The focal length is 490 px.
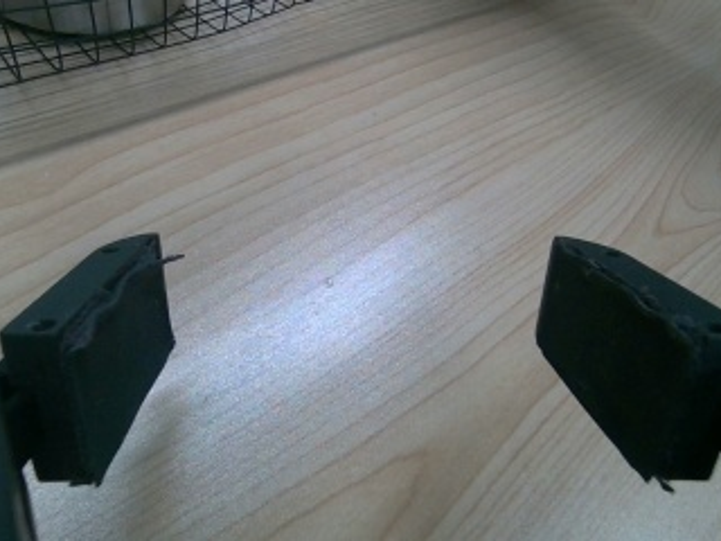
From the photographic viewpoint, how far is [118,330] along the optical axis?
0.256ft

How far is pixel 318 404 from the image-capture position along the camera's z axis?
128mm

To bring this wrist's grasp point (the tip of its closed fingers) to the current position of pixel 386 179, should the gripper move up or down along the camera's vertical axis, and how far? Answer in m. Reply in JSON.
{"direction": "up", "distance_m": 0.035}

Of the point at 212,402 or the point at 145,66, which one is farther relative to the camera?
the point at 145,66

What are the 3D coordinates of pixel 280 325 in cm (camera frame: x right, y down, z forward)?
(-2.3, 1.6, 13.7)

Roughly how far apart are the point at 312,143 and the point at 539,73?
13.8cm

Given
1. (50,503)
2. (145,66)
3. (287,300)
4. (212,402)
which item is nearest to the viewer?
(50,503)

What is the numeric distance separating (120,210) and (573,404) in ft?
0.483

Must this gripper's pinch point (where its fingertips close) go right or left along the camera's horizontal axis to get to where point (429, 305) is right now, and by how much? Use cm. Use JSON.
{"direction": "right", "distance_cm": 2.0}

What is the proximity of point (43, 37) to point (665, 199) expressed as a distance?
0.259m

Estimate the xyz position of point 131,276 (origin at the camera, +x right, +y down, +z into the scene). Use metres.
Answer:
(-0.040, 0.001, 0.083)

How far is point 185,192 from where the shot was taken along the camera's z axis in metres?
0.154

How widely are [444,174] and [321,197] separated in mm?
52

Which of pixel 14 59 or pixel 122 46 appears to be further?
pixel 122 46

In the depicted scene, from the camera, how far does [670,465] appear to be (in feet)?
0.247

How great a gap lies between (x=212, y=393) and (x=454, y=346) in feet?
0.233

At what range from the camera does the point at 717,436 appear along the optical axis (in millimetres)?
73

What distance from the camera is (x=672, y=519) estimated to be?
0.136 metres

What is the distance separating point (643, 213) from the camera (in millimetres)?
208

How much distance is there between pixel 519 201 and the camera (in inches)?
7.57

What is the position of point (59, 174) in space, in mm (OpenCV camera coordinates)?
(-94, -30, 145)

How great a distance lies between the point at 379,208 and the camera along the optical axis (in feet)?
0.563

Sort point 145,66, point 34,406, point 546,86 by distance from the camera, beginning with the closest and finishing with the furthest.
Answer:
point 34,406 < point 145,66 < point 546,86

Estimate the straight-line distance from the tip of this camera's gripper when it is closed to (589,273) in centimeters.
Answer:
4.5

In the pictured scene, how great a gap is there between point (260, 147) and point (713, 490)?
0.565 feet

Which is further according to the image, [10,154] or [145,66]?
[145,66]

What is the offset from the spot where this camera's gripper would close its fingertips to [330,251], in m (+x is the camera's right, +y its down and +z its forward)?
(-0.011, -0.008, 0.044)
